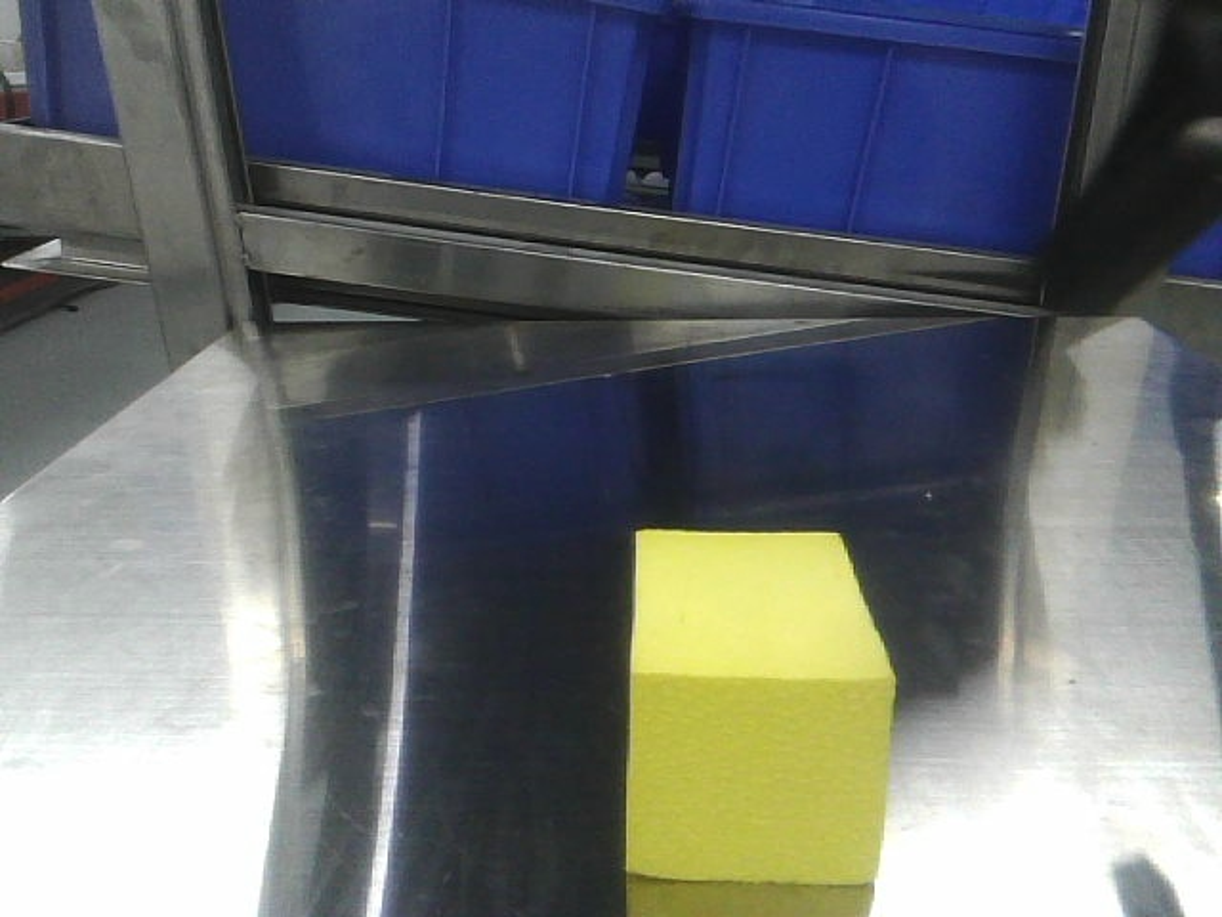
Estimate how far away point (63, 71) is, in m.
0.701
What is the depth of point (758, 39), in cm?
66.2
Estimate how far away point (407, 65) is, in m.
0.683
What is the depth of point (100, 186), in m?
0.681
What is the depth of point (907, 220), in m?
0.710
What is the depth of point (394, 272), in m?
0.657
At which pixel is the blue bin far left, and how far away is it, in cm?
(71, 81), 70.8 cm
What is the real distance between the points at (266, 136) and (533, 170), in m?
0.204
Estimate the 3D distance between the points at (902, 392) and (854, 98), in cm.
22.9
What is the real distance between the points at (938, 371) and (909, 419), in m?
0.044
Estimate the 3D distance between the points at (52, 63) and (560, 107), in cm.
37.9
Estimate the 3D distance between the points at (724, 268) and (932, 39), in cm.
21.0
